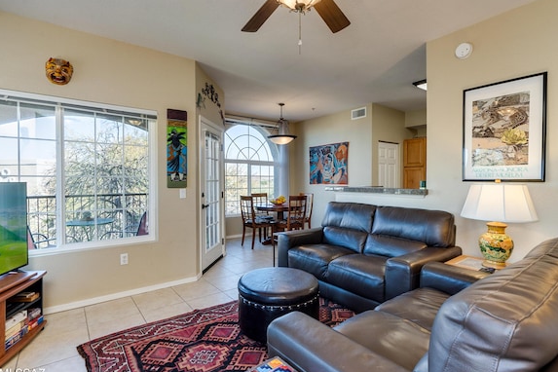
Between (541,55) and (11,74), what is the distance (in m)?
4.51

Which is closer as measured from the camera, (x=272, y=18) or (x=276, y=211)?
(x=272, y=18)

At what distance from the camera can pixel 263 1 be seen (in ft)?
7.44

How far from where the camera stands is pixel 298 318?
1.25 metres

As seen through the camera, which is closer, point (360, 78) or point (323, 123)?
point (360, 78)

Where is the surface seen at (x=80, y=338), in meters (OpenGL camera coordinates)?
(-1.57, -1.20, -2.13)

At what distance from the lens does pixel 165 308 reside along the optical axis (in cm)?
266

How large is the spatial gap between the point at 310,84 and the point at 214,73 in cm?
145

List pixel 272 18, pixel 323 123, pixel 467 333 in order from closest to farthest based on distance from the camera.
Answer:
pixel 467 333, pixel 272 18, pixel 323 123

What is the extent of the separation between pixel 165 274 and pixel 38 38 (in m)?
2.66

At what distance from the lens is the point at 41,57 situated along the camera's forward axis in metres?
2.49

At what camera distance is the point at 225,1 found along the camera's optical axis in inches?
88.0

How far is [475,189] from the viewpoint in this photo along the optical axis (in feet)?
7.15

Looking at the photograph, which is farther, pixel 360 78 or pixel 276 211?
pixel 276 211

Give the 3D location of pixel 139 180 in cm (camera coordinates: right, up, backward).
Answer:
(-159, 6, -310)

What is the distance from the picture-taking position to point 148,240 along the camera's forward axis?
10.1 feet

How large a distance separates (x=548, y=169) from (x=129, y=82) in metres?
3.98

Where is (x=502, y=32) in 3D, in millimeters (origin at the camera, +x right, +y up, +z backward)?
(1972, 1359, -2482)

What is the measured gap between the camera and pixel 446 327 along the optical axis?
762 mm

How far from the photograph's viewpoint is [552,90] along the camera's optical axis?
2.24 metres

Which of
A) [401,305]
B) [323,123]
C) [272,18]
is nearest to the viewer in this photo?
[401,305]

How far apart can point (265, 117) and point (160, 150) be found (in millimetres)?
3672

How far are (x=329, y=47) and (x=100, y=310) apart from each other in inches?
141
